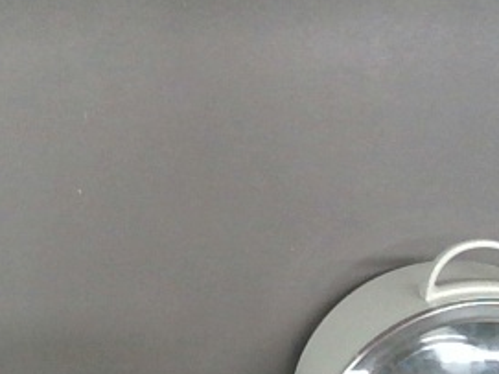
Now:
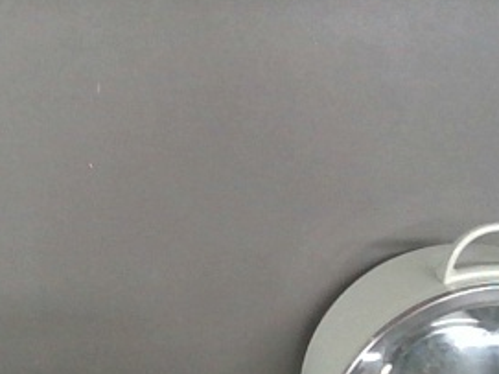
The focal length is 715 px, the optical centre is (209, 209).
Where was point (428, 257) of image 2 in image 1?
[411, 274]
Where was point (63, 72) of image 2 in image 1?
[51, 100]
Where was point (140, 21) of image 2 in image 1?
[125, 49]
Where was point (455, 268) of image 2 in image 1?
[436, 284]
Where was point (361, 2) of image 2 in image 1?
[341, 26]
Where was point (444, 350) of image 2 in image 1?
[430, 367]
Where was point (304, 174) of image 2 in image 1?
[290, 195]
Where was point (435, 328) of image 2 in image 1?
[423, 345]
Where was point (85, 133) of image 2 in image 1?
[74, 159]
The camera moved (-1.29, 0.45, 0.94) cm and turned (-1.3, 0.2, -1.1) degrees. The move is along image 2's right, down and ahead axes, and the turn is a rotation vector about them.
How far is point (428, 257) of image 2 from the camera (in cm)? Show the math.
In image 1: (411, 274)
Lens distortion: small
Corrected for the turn = (411, 274) rotated by (1.3, -0.2, 1.1) degrees = (407, 261)
Shift in x = 407 - 428 = -21 px
Pixels from centre = 407 - 209 = 198 px
Depth = (focal length × move right - pixels from centre × move ahead) / shift = (715 × (-1.29) - 198 × 0.94) / (-21) = (-922.35 - 186.12) / (-21) = -1108.47 / (-21) = 52.8 cm
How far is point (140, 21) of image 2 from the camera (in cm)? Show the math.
In image 1: (125, 49)
Lens distortion: small
Corrected for the turn = (125, 49) rotated by (1.3, -0.2, 1.1) degrees = (125, 30)
Shift in x = 125 - 140 = -15 px
Pixels from centre = 125 - 209 = -84 px
Depth = (focal length × move right - pixels from centre × move ahead) / shift = (715 × (-1.29) - (-84) × 0.94) / (-15) = (-922.35 - (-78.96)) / (-15) = -843.39 / (-15) = 56.2 cm
